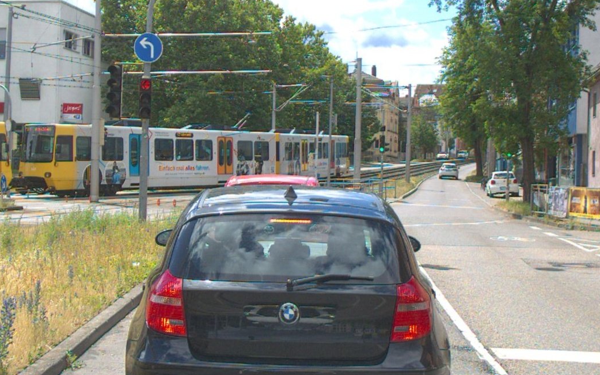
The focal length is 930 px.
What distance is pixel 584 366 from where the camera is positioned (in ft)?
25.6

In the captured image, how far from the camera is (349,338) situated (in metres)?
4.34

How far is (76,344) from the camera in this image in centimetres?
751

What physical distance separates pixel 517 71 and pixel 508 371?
3134 centimetres

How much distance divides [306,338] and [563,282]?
10213mm

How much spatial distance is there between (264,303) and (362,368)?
0.54 metres

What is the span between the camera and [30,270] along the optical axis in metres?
12.2

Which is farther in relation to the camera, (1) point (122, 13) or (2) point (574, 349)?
(1) point (122, 13)

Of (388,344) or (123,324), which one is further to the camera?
(123,324)

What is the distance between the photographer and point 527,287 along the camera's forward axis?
43.1 feet

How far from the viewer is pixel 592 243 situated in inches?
840

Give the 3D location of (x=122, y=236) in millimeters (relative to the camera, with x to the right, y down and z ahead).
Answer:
(-2824, 741, 14642)

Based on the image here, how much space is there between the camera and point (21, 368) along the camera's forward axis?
6.36m

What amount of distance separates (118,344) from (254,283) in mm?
4055

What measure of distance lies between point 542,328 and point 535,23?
104ft

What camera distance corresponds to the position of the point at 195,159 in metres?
51.9

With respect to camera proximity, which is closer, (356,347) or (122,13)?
(356,347)

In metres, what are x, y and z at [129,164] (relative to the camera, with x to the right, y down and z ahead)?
(-8.74, -1.13, 47.34)

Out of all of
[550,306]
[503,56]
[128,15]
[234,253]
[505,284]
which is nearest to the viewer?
[234,253]

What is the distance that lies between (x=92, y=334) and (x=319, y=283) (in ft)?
13.4

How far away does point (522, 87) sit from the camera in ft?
124

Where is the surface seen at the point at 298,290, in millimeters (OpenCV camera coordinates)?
(-8, 453, 4333)

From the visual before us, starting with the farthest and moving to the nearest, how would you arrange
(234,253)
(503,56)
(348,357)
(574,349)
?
(503,56), (574,349), (234,253), (348,357)
